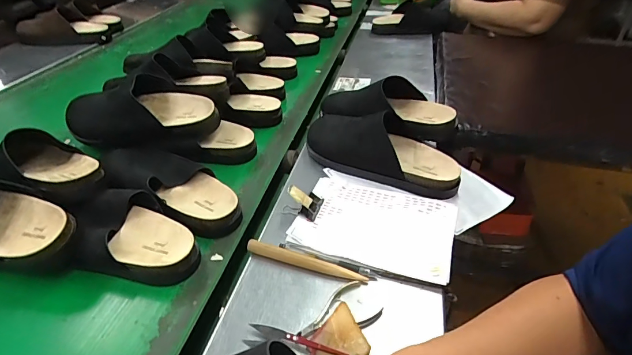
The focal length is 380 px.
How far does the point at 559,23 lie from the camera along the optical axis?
3.571 ft

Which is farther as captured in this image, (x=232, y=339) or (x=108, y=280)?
(x=108, y=280)

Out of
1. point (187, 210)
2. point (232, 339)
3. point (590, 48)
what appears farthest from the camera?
point (590, 48)

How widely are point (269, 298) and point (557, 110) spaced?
42.85 inches

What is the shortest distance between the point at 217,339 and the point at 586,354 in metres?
0.340

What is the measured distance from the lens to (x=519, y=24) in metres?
1.082

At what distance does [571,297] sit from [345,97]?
1.832 feet

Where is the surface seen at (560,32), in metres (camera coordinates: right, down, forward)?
(0.727, -0.431, 1.122)

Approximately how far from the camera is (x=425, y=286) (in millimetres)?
456

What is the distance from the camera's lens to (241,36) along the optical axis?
1.025 m

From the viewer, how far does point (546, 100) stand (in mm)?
1101

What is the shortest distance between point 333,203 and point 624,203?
66.15 inches

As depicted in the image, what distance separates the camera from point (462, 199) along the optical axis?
0.572 meters

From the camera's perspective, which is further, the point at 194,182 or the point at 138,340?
the point at 194,182

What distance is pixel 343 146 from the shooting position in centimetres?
63.3

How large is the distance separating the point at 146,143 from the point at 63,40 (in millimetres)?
828

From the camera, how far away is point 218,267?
51.1 cm

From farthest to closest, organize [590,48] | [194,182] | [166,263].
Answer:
1. [590,48]
2. [194,182]
3. [166,263]

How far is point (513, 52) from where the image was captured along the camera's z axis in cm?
104.0

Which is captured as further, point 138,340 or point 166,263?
point 166,263

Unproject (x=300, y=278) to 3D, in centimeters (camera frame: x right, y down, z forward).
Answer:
(-1.9, 12.7, 47.5)

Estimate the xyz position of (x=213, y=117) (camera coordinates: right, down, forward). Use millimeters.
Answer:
(-190, -111, 700)

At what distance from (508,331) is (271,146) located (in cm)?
54.7
